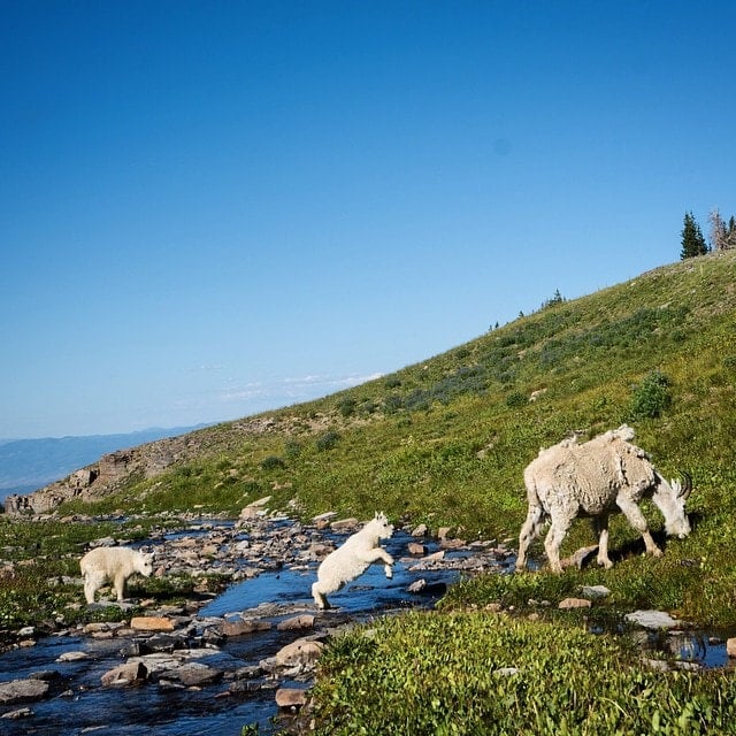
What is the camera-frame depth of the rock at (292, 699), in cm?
850.0
